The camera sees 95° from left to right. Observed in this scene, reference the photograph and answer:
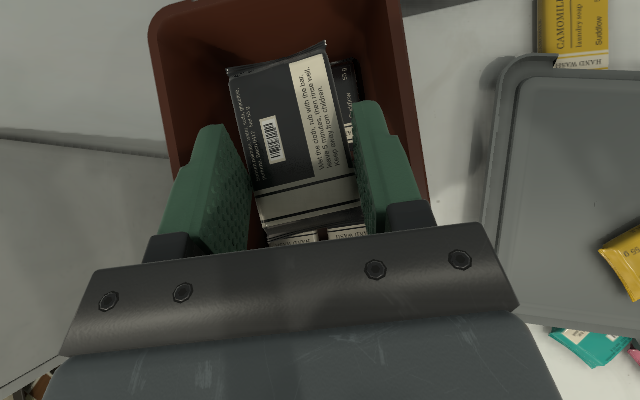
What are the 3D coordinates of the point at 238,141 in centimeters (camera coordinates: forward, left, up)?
(27.9, 7.7, 5.6)

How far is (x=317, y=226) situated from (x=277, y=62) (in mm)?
81

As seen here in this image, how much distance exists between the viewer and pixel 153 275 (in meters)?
0.070

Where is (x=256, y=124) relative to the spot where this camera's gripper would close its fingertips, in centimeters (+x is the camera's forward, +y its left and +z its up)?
(0.7, 1.9, 1.2)

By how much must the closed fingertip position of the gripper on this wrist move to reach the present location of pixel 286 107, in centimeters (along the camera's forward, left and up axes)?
(0.5, 0.5, 1.9)

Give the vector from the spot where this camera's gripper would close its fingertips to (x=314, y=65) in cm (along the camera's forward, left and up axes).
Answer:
(0.3, -0.8, 3.8)

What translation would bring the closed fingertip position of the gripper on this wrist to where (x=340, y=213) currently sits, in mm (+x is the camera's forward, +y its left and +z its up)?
(7, -20, -29)

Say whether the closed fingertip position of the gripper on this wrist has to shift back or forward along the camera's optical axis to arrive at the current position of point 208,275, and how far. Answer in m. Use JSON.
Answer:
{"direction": "back", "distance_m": 0.061}

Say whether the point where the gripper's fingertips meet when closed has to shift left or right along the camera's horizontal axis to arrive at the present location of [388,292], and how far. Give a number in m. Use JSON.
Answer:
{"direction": "right", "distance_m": 0.024}

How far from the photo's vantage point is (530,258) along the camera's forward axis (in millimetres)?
253

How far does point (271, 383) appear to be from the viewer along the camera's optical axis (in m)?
0.052

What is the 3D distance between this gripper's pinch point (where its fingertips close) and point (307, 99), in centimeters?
2.3

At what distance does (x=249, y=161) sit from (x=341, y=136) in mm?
44

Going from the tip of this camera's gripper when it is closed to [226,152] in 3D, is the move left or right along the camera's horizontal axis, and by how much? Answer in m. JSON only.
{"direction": "left", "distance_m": 0.025}

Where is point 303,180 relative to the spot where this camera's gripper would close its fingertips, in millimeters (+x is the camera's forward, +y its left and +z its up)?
(6, -3, -14)

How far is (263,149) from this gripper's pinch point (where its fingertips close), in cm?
1.7

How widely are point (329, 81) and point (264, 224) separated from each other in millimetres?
72

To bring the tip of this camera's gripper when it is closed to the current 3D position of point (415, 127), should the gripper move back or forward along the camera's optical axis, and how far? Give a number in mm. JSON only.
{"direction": "forward", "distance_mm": 51}

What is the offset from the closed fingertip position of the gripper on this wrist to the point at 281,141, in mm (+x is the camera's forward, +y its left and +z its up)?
(6, 7, 4)

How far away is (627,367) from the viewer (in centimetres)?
26.7
